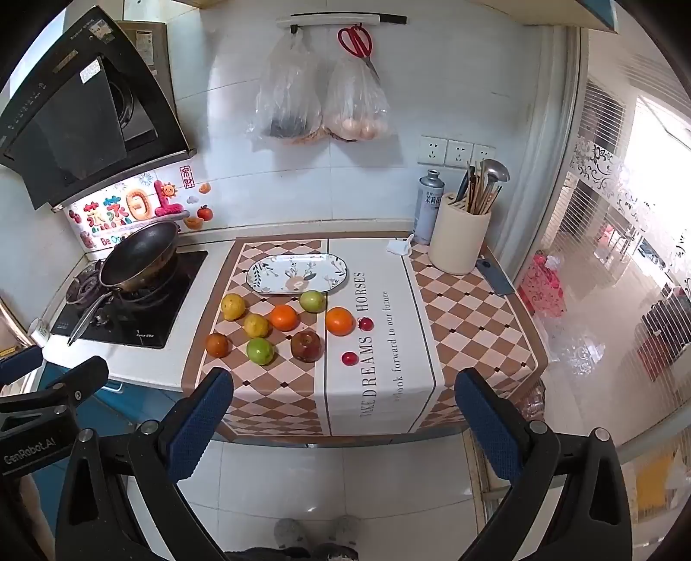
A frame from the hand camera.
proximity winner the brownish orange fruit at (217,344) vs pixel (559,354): The brownish orange fruit at (217,344)
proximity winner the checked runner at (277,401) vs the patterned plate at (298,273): The checked runner
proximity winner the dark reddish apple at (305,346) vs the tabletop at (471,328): The dark reddish apple
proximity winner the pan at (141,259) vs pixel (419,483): The pan at (141,259)
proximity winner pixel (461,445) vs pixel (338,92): Pixel (338,92)
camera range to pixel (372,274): 0.737 m
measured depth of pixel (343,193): 0.796 m
